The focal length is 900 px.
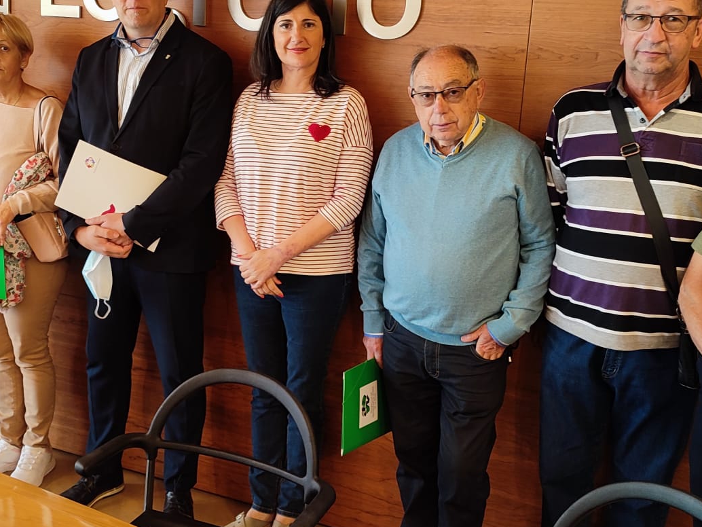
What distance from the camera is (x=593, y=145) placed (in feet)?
8.41

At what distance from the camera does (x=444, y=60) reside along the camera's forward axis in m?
2.56

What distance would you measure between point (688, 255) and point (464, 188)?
0.62m

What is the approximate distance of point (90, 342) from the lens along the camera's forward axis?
330 cm

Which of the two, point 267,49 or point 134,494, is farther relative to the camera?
point 134,494

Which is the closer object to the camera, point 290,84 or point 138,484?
point 290,84

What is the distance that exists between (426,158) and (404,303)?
1.44 feet

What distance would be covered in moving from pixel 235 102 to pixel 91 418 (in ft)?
4.31

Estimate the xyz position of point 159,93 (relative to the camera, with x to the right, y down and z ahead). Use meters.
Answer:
(-0.65, -0.58, 3.00)

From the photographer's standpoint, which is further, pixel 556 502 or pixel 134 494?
pixel 134 494

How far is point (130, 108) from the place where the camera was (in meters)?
3.02

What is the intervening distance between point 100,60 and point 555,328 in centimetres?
177

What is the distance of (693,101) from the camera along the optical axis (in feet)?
8.12

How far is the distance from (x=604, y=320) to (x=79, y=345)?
2.14 m

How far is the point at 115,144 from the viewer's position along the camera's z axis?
3.05 metres

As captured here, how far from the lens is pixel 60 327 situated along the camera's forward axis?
145 inches

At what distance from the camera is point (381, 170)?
9.21 feet

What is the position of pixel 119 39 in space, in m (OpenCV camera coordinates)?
(-0.81, -0.78, 3.06)

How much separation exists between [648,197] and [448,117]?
58 centimetres

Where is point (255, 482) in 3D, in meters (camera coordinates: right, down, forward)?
(-0.34, 0.78, 3.21)

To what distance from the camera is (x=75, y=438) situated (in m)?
3.76
